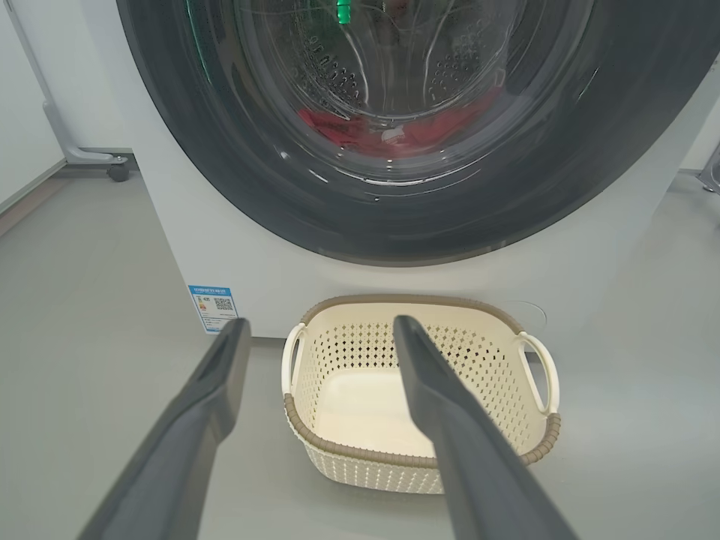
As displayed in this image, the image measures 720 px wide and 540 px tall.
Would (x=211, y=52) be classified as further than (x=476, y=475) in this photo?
Yes

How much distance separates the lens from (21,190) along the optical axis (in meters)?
0.806

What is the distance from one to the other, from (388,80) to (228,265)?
0.299m

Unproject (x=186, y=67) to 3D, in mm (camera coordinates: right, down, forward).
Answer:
(-157, -186, 322)

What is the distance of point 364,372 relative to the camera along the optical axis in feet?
1.805

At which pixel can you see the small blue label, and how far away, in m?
[213,306], 0.540 m

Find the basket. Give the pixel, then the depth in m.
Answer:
[404,298], 0.499 m

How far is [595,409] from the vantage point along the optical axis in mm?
545

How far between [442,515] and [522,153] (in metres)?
0.404

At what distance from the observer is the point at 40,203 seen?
868mm

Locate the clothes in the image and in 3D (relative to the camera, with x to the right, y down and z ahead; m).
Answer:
(353, 135), at (-0.007, -0.148, 0.411)

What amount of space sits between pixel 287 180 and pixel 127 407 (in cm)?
39.9

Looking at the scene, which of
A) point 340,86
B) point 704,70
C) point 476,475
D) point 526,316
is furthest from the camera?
point 526,316

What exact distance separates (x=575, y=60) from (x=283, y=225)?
12.26 inches

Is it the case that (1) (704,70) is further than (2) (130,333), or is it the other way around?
(2) (130,333)

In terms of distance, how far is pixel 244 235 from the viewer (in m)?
0.455

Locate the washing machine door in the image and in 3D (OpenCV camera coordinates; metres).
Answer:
(195,135), at (-0.163, -0.135, 0.353)

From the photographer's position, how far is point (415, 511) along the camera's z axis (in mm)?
422

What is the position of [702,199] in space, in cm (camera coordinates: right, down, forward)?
(88.7, -18.1, 102.6)

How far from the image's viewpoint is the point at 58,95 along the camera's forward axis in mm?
836

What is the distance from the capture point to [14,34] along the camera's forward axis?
0.726 m
